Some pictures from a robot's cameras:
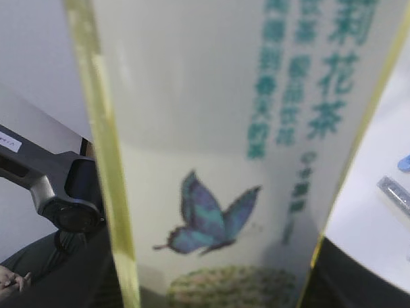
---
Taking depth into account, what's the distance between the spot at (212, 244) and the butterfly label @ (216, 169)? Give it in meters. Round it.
approx. 0.02 meters
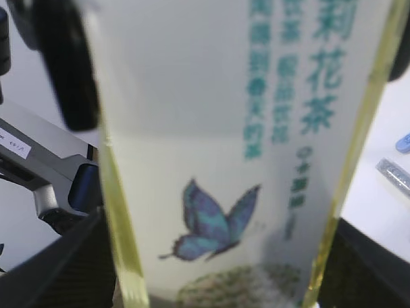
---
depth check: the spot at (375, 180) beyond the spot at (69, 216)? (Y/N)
N
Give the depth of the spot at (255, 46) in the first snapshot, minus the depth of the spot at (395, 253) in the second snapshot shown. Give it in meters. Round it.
-0.26 meters
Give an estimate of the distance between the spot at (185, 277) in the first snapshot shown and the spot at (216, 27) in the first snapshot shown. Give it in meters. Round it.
approx. 0.05 meters
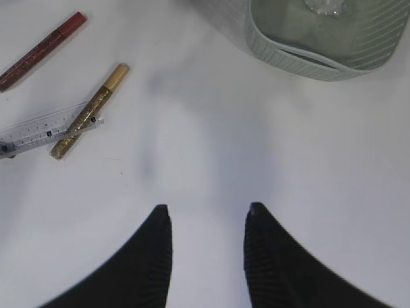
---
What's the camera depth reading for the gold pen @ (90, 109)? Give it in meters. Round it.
approx. 0.38 meters
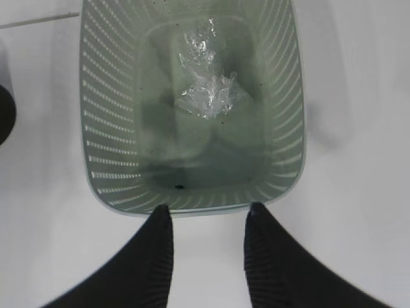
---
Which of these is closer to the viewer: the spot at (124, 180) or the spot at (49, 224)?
the spot at (124, 180)
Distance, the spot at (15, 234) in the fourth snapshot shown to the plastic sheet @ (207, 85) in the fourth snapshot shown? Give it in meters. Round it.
approx. 0.23 meters
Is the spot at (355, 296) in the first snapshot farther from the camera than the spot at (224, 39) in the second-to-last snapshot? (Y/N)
N
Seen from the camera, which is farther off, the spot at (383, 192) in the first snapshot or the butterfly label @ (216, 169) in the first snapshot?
the spot at (383, 192) in the first snapshot
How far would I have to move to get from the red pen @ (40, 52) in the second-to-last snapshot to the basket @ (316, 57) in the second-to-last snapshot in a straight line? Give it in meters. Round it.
approx. 0.30 meters
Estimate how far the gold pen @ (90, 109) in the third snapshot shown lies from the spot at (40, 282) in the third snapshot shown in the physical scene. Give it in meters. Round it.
approx. 0.20 meters
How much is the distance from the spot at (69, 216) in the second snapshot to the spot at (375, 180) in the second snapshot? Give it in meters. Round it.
approx. 0.38 meters
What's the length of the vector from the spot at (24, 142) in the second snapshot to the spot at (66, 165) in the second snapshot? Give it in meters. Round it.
approx. 0.07 meters
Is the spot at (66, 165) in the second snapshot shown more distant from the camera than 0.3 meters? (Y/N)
Y
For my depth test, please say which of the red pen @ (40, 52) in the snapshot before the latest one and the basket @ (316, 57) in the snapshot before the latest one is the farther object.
the red pen
